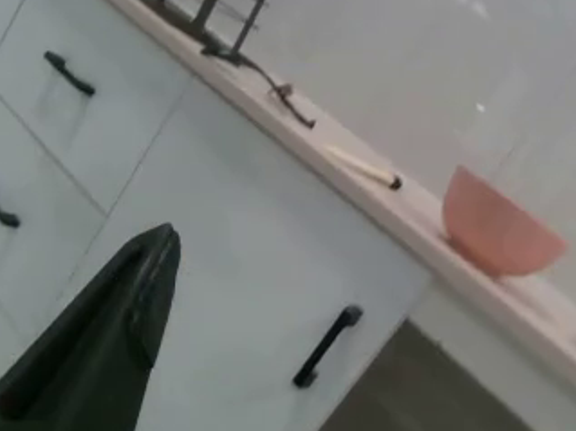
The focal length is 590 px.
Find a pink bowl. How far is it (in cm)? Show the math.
Location: (497, 237)
Endpoints: (445, 197), (540, 268)
Span in pixels = √((540 - 445)² + (268 - 197)²) = 119 px
Real span ≈ 12.0 cm
Distance = focal length × real span / span in pixels = 590 × 12.0 / 119 = 59.5 cm
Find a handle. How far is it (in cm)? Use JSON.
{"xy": [353, 312], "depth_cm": 56.2}
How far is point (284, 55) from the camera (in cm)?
138.8
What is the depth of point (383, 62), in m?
1.264
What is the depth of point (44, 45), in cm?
84.2
